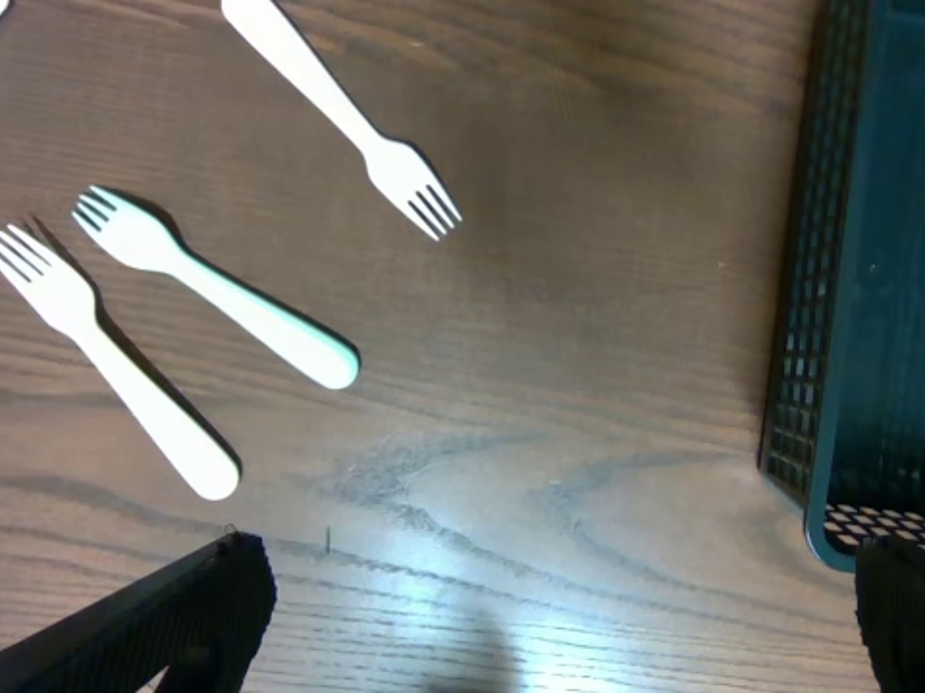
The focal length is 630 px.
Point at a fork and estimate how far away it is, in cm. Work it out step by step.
Position in the image: (41, 276)
Edge pixels: (2, 231), (233, 490)
Apparent span = sqrt((233 - 2)**2 + (490 - 231)**2) = 347 px
True span ~ 16.8 cm
Depth = focal length * true span / apparent span = 630 * 16.8 / 347 = 30.5 cm
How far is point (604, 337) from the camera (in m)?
0.33
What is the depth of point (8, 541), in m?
0.30
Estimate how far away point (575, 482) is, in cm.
32.4
